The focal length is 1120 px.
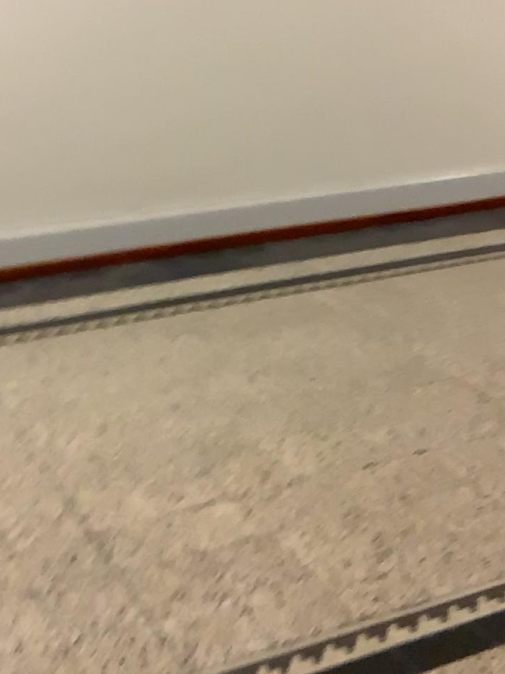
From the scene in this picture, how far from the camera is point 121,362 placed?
4.03 meters

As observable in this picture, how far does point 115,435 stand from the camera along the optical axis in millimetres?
3453

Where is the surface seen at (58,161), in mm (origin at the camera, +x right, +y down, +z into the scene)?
(-863, -771, 4886)

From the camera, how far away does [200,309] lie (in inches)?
180

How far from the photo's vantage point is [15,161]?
15.8 ft

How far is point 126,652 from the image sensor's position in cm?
247

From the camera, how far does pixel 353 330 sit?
4309mm

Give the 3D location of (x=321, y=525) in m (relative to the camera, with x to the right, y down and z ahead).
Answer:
(0.17, 0.48, 2.96)

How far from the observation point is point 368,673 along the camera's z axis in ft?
7.92

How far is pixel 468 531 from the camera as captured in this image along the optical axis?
9.63 ft

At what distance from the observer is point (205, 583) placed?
2715 mm
